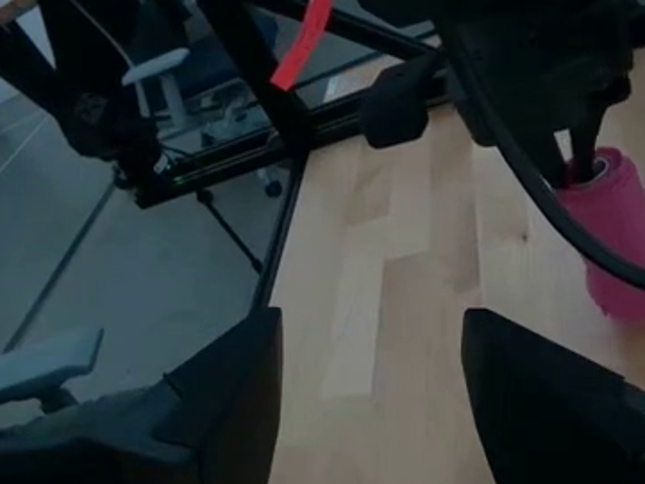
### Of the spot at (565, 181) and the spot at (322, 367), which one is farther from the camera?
the spot at (322, 367)

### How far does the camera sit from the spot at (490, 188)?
52.7 cm

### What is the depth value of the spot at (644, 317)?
36.9 cm

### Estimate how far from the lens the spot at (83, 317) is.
228.0 cm

